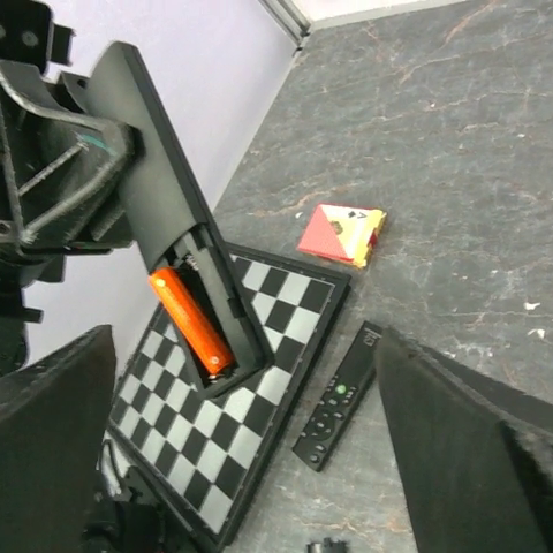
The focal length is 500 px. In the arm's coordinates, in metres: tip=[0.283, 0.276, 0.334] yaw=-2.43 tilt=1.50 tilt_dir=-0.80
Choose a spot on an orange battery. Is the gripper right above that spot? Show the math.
Orange battery: at (190, 319)
Where the gripper would land: (546, 493)
Gap right in the image ≈ -0.026 m
Gap up in the image ≈ 0.014 m
Image right, in the arm's axes = (cos(yaw), sin(yaw)) = (cos(-2.43), sin(-2.43)) = (-0.757, -0.653)
Image up, in the arm's axes = (-sin(yaw), cos(yaw)) = (0.653, -0.757)
Move = gap right * image right + gap up * image up = -0.026 * (-0.757, -0.653) + 0.014 * (0.653, -0.757) = (0.029, 0.006) m
Goal = tip + move = (0.283, 0.276) + (0.029, 0.006) = (0.312, 0.282) m
Distance to move = sqrt(0.029^2 + 0.006^2) = 0.030 m
Lined up (within 0.02 m)? 0.030 >= 0.02, so no
